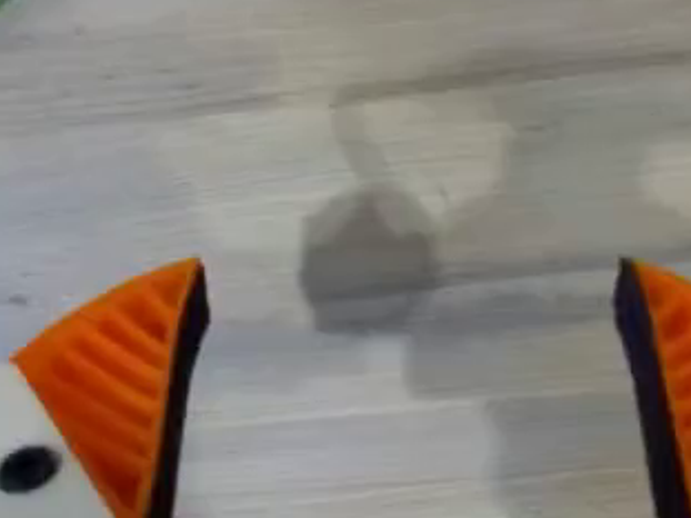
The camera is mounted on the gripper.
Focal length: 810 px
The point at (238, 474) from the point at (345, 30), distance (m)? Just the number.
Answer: 0.214
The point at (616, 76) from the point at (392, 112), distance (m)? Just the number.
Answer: 0.101
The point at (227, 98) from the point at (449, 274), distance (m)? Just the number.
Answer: 0.128
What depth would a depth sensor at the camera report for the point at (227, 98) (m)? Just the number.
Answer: 0.370
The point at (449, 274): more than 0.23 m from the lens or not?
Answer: yes
